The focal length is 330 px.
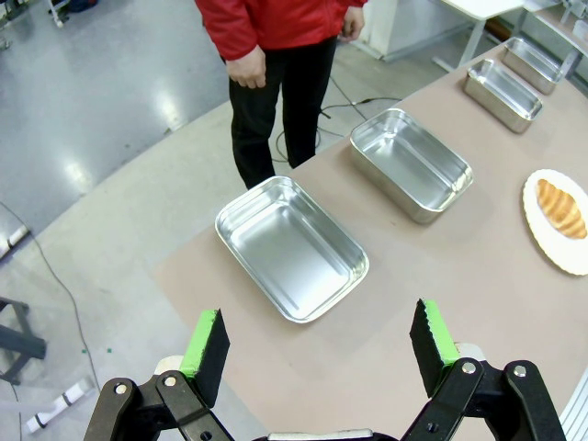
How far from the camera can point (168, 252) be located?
142.4cm

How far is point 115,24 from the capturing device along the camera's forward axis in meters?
2.40

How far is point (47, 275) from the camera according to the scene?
135.0 cm

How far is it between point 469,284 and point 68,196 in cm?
189.6

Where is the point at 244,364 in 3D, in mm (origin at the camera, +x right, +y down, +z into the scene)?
(-62, 174, 391)

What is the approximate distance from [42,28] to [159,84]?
2.59 metres

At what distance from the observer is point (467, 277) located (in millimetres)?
445

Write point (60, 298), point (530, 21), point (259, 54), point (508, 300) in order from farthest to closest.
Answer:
point (530, 21) > point (60, 298) > point (259, 54) > point (508, 300)

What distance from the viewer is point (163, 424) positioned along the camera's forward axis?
9.0cm

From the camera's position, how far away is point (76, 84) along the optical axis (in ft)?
6.57

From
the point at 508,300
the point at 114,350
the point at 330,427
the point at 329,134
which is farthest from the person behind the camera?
the point at 329,134

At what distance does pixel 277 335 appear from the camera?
409mm

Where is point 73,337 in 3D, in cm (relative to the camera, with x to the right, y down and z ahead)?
(-99.8, 50.6, 121.5)

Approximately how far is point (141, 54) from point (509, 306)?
2.66m

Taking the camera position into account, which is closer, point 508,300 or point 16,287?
point 508,300

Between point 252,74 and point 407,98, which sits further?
point 252,74

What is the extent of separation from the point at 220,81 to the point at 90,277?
138.2 cm

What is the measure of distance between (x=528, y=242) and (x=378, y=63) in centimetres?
191.9

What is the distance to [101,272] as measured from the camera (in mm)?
1370

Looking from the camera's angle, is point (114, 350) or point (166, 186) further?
point (166, 186)

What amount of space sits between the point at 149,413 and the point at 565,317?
1.965 ft

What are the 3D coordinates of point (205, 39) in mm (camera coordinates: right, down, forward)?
(-666, -1391, 2178)

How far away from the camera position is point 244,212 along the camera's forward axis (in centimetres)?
45.5
